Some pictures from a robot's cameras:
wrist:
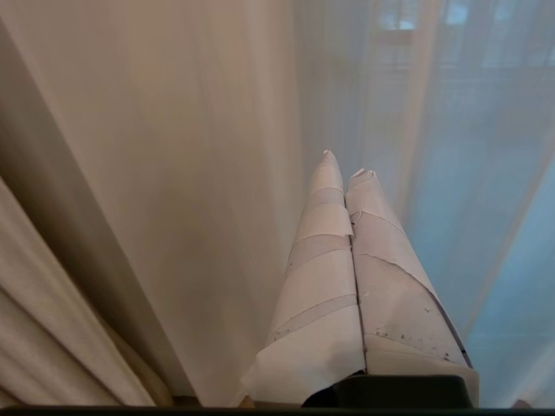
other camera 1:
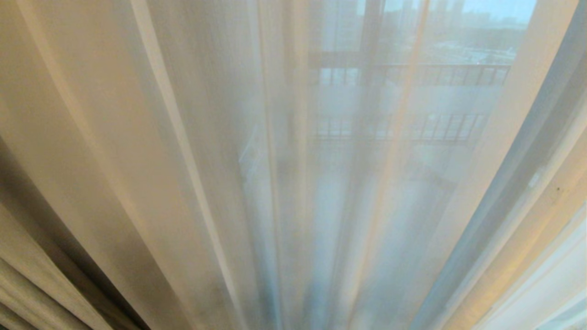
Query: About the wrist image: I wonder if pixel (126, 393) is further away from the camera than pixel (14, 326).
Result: Yes
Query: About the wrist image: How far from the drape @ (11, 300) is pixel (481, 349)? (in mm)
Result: 987 mm
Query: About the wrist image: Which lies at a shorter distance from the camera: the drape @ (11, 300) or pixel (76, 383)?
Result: The drape @ (11, 300)
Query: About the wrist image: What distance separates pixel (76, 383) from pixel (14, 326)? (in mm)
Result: 183 mm
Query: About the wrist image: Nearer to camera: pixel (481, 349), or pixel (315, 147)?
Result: Pixel (315, 147)
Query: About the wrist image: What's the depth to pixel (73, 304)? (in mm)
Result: 625 mm
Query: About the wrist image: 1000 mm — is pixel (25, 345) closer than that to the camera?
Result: Yes
